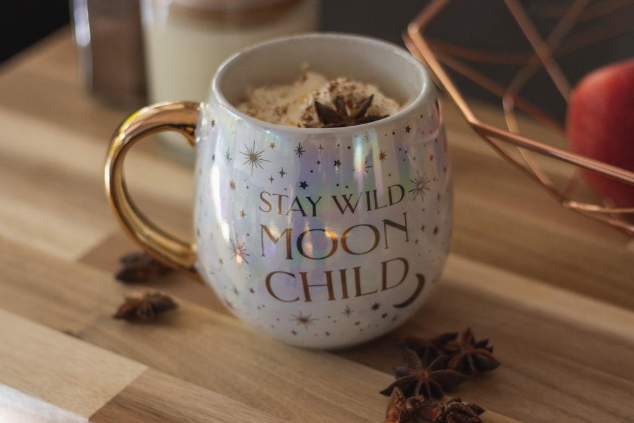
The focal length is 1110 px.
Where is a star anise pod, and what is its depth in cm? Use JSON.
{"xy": [424, 377], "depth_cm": 41.8}
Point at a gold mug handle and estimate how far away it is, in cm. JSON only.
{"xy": [119, 190], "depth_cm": 43.2}
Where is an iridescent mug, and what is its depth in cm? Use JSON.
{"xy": [308, 196], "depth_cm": 38.4}
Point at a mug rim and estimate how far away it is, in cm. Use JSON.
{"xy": [317, 131], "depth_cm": 37.9}
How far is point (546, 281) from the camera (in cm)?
48.0
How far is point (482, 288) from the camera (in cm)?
47.5
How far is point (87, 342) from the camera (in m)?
0.44
